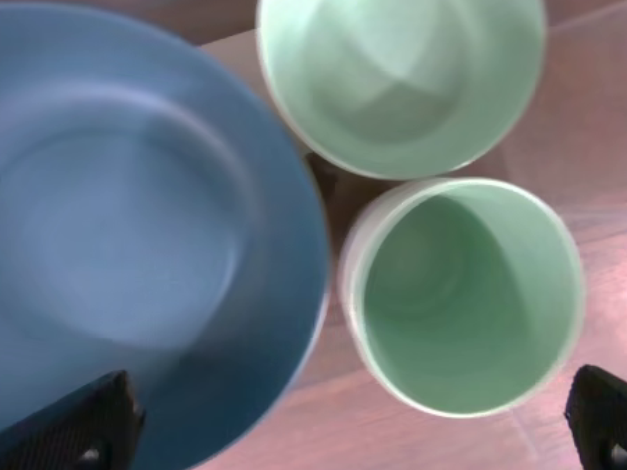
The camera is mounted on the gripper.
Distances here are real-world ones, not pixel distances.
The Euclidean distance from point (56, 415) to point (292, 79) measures 181 millimetres.
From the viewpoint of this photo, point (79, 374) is 245 millimetres away.
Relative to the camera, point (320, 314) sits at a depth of 209 millimetres.
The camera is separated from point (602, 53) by 250 millimetres.
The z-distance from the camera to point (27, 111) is 210 millimetres.
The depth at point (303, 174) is 195 millimetres.
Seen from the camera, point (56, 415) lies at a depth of 77 millimetres.
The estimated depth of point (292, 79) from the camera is 222 millimetres.
